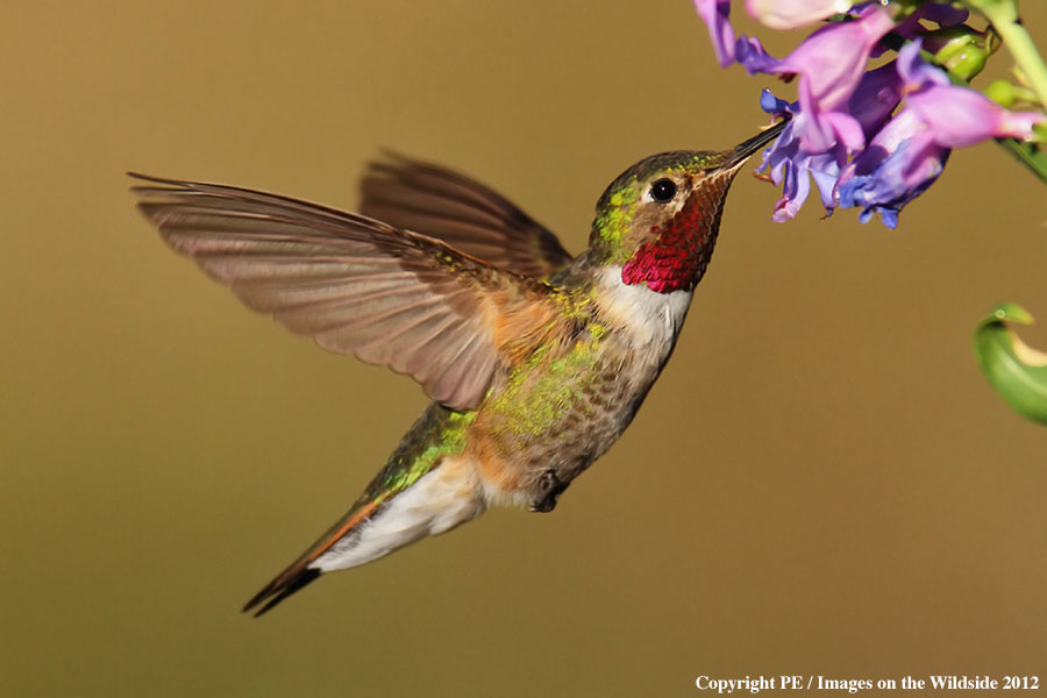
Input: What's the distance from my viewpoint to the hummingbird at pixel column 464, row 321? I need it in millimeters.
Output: 244
